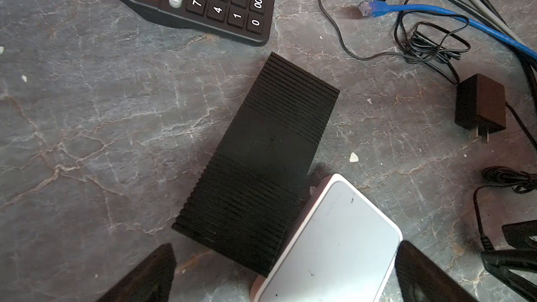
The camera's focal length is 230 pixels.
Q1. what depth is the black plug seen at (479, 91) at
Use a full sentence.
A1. In this image, the depth of the black plug seen at (479, 91) is roughly 9.0 in.

